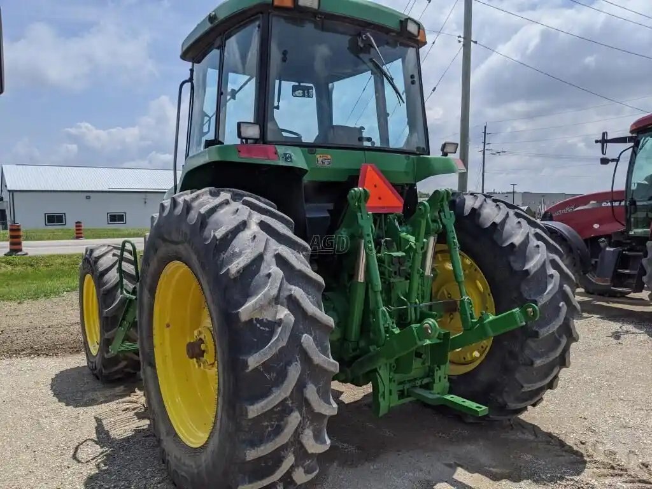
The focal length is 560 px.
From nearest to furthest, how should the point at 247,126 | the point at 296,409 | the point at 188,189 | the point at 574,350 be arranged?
the point at 296,409 → the point at 247,126 → the point at 188,189 → the point at 574,350

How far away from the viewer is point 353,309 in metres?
3.34

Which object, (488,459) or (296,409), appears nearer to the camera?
(296,409)

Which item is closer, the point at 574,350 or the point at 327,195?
the point at 327,195

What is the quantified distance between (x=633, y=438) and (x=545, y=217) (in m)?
7.53

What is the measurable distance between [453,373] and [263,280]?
6.72ft

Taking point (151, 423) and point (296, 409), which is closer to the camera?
point (296, 409)

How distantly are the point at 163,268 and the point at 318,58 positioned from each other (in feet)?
5.56

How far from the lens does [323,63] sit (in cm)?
375

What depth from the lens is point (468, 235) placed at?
152 inches

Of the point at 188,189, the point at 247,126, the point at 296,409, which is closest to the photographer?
the point at 296,409

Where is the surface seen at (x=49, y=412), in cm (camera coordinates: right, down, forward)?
(-213, 130, 433)

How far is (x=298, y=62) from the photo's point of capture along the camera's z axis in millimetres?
3625

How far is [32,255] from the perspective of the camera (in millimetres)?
15352

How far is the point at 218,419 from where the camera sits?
8.65ft

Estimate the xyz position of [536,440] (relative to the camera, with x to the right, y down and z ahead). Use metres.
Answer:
(1.41, 1.32, 3.77)

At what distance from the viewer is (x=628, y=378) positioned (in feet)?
17.0

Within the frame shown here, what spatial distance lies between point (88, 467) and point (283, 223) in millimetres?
1988

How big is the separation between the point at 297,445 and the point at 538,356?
1.82 meters

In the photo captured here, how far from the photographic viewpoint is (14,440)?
381 centimetres

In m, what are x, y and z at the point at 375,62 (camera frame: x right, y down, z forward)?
(0.35, -1.28, 3.97)

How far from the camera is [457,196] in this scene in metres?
4.06

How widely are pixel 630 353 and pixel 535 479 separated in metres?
3.60
